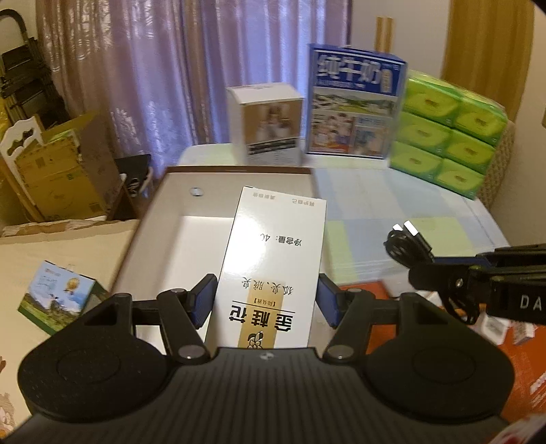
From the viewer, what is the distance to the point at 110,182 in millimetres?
1023

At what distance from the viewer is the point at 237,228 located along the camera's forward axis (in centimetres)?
15.5

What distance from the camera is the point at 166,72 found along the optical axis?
1.215 meters

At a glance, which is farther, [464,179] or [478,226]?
[464,179]

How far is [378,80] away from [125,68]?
137.9cm

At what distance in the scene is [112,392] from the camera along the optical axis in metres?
0.040

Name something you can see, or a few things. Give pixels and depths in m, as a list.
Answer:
- small white photo box (266, 123): 0.484 m
- checked tablecloth (392, 212): 0.495 m
- blue milk carton case (354, 106): 0.542 m

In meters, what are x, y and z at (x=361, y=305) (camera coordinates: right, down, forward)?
(0.035, 0.033, 0.086)

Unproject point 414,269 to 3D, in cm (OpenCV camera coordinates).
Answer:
(10.7, 3.9, 16.0)

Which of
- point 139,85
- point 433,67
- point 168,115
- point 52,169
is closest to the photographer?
point 433,67

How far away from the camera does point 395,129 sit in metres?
0.565

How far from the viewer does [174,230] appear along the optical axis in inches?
17.62

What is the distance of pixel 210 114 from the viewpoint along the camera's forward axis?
1.360 meters

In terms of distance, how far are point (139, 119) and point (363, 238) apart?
1523 millimetres

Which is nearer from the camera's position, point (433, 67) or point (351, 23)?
point (433, 67)

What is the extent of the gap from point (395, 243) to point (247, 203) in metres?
0.110

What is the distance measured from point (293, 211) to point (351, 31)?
4.641 feet

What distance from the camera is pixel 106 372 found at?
4.5cm
